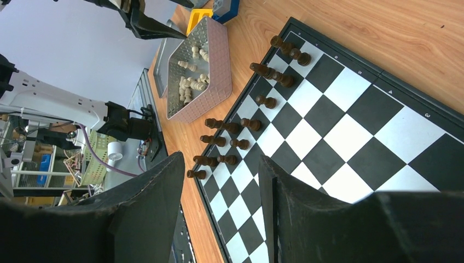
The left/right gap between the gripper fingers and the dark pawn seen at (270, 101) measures 2.4 inches to the right.
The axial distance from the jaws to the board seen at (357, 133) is 2.4 inches.
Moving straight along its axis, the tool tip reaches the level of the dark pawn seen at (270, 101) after 6.0 inches.
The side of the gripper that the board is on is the right.
